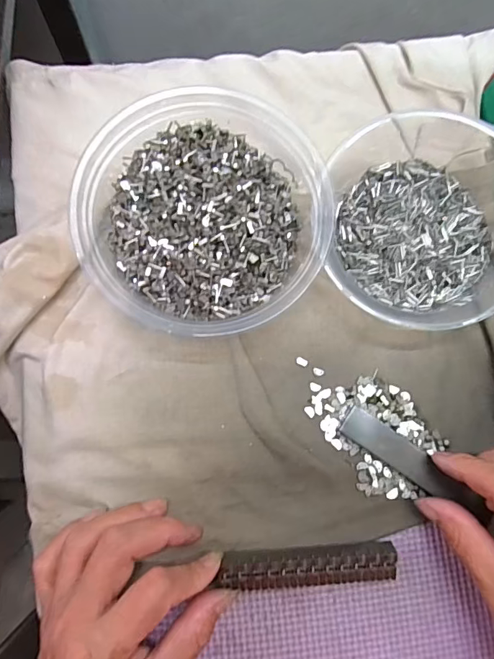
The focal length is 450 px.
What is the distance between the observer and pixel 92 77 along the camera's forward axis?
0.310m

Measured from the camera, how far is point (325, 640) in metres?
0.253

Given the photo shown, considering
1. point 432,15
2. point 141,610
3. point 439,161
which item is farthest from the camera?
point 432,15

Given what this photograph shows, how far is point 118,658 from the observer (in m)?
0.196

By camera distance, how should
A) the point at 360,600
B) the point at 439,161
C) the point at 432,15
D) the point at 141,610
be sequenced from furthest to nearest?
the point at 432,15
the point at 439,161
the point at 360,600
the point at 141,610

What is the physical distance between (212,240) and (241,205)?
2.6cm

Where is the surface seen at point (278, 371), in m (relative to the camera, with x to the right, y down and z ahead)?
(0.019, 0.025, 0.271)

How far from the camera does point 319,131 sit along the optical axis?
12.33 inches

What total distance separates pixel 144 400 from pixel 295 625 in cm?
15.2

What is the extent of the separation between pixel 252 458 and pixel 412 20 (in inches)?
19.50

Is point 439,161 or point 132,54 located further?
point 132,54

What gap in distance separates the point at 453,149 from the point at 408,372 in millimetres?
149

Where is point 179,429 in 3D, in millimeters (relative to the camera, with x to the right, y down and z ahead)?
(-39, 59, 265)

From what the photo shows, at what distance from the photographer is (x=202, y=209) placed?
23.9 centimetres

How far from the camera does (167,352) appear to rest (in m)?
0.272

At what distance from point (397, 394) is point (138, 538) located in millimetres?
164

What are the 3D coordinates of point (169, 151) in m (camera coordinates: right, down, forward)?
(-0.044, -0.100, 0.256)

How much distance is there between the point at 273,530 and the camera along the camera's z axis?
0.854 ft

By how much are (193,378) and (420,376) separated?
0.448 ft

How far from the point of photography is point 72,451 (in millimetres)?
262

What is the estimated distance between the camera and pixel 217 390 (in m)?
0.270

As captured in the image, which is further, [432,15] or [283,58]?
[432,15]
